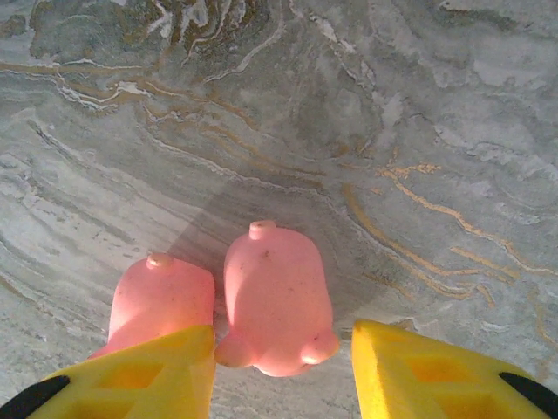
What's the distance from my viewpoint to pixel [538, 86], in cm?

Its depth is about 9.9 cm.

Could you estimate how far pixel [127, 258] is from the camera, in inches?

4.7 in from the camera.

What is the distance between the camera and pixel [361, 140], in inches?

Around 4.2 in.

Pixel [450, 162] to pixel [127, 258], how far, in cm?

Around 11.2 cm.

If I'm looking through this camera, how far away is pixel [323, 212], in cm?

It's about 11.0 cm away.

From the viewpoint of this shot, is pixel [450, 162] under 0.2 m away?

yes

